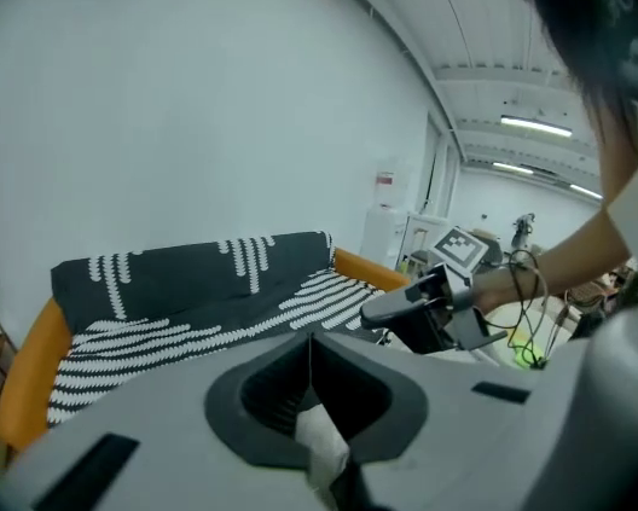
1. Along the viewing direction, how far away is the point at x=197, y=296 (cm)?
74.4 centimeters
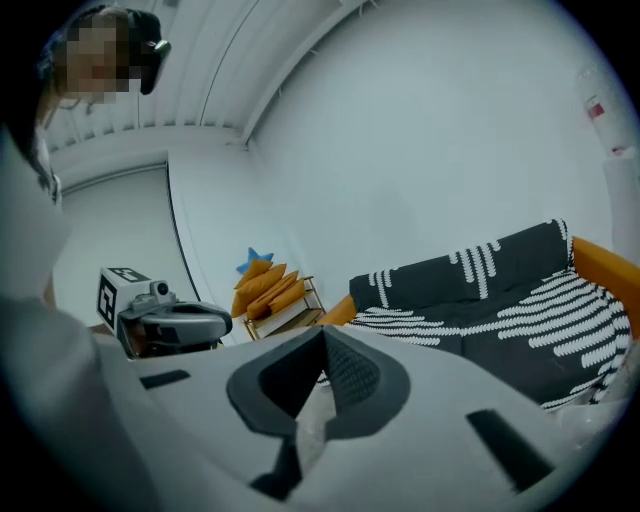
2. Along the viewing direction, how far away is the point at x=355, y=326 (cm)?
101.9 centimeters
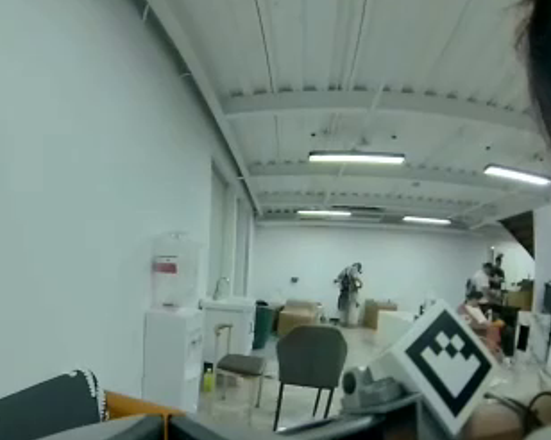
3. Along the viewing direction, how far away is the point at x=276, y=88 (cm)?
282.5 centimeters
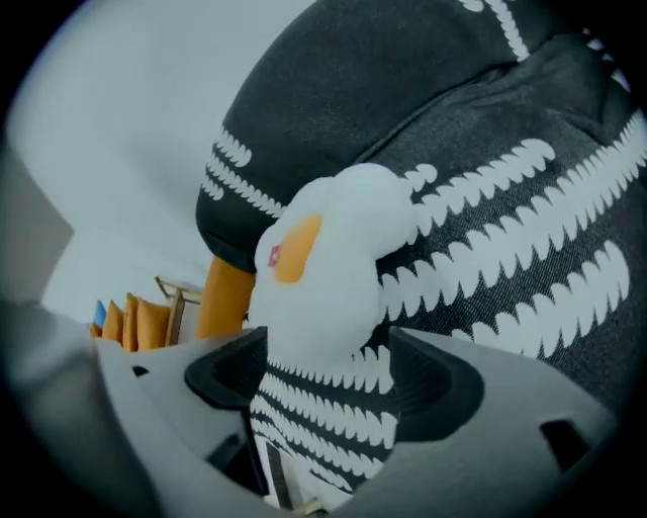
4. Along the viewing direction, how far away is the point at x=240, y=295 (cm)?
45.4 centimeters
